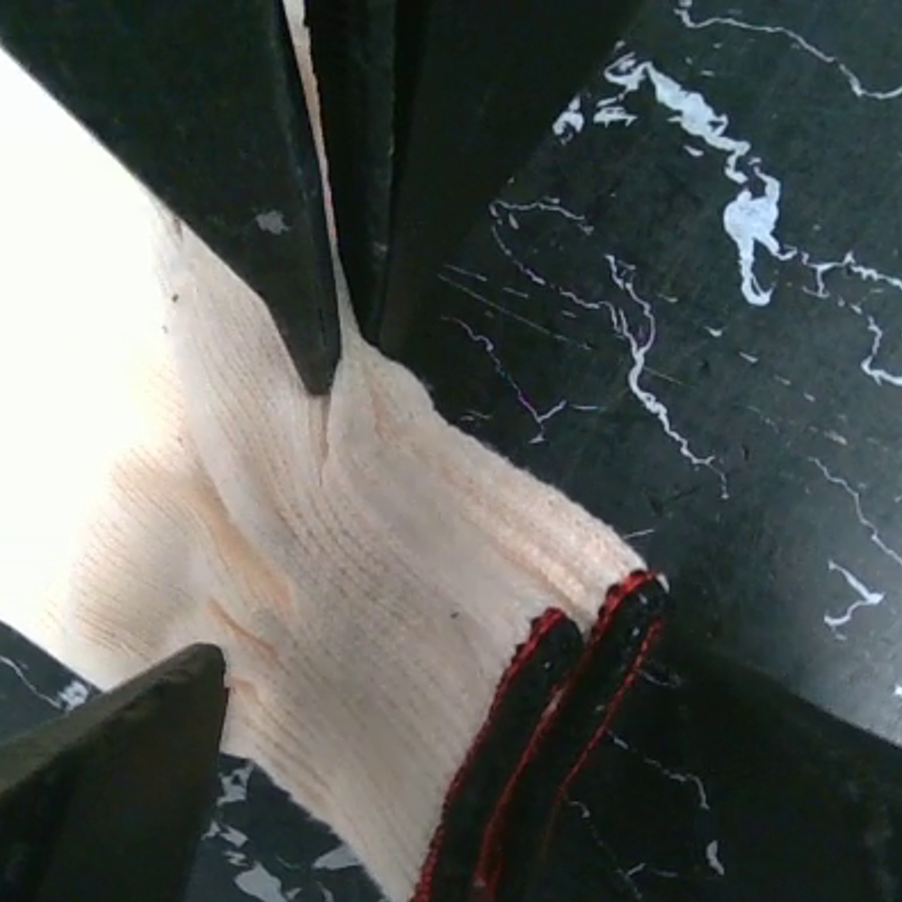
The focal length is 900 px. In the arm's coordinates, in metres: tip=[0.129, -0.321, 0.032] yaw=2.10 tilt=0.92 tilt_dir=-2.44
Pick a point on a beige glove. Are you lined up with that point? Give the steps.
Beige glove: pixel (115, 473)
Going straight down, the gripper lands at: (485, 657)
Gap right in the image ≈ -0.073 m
Gap up in the image ≈ 0.036 m
Image right, in the arm's axes = (cos(yaw), sin(yaw)) = (cos(2.10), sin(2.10)) = (-0.505, 0.863)
Image up, in the arm's axes = (-sin(yaw), cos(yaw)) = (-0.863, -0.505)
Move = gap right * image right + gap up * image up = -0.073 * (-0.505, 0.863) + 0.036 * (-0.863, -0.505) = (0.006, -0.081) m
Target = tip + move = (0.129, -0.321) + (0.006, -0.081) = (0.135, -0.402) m
Length of the move = sqrt(0.006^2 + (-0.081)^2) = 0.081 m
Lined up (within 0.02 m)? 0.081 >= 0.02, so no
